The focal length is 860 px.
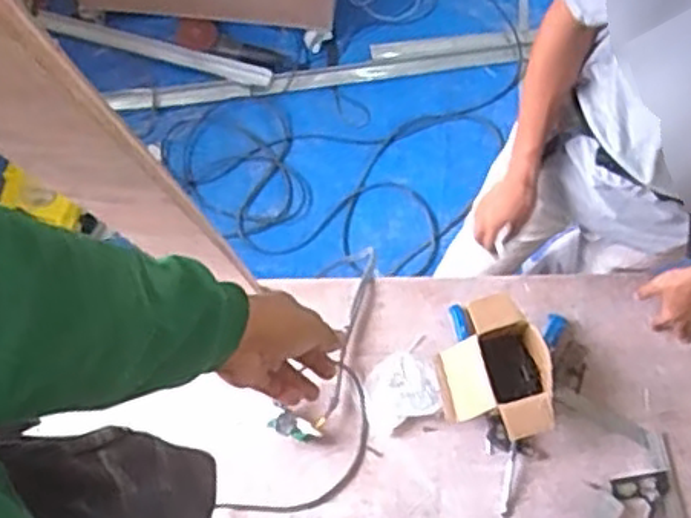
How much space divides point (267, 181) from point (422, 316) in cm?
88.0

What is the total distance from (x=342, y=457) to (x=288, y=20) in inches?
48.62

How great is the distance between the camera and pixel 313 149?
223.2cm

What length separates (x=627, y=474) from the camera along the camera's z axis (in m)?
1.35

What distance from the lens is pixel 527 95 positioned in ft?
3.94

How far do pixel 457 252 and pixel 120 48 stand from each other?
3.409 ft

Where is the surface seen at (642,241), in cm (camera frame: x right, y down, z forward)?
(45.8, -2.7, 130.9)

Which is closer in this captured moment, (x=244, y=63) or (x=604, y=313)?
(x=604, y=313)

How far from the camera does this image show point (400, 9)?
2.34 metres

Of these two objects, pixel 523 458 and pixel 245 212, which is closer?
pixel 523 458

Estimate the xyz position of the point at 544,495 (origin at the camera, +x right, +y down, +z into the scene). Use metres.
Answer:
(0.316, 0.376, 1.350)

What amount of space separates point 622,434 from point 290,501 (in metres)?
0.54

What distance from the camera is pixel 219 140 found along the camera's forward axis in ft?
7.31

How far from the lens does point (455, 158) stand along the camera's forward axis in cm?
217.6

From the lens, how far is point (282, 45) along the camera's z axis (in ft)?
7.26

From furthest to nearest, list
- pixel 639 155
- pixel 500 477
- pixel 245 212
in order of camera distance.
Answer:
pixel 245 212, pixel 500 477, pixel 639 155

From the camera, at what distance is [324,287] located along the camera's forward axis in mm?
1435

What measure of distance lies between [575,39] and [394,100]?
3.757 feet

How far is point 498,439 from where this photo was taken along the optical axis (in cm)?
136.7

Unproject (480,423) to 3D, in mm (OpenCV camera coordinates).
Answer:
(217, 266, 1375)

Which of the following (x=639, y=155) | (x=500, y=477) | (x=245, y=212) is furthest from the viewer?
(x=245, y=212)

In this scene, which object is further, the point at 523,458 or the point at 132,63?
the point at 132,63
